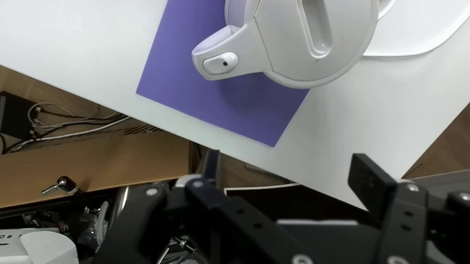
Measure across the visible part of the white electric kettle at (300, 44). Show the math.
True span ≈ 18.3 cm
Opposite edges: (199, 44), (368, 44)
Span in the image = 368 − 199 = 169 px
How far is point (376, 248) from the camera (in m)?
0.075
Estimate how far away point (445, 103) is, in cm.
50.0
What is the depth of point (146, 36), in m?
0.391
